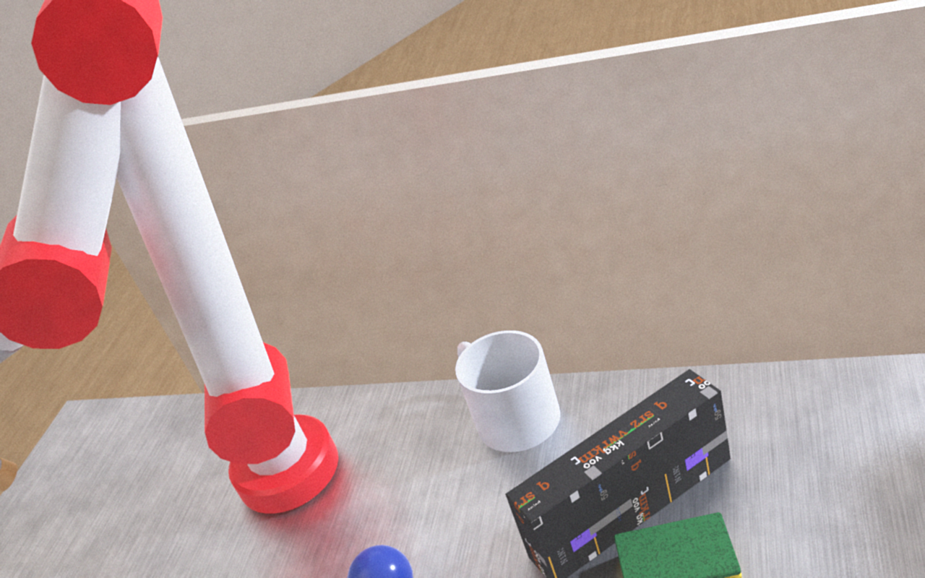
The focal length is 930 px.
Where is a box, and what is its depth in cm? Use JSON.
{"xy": [621, 475], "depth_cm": 76.7}
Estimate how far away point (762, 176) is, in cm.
104.3
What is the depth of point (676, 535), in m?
0.76
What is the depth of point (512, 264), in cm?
119.4
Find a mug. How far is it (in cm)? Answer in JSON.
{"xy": [514, 406], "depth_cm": 87.9}
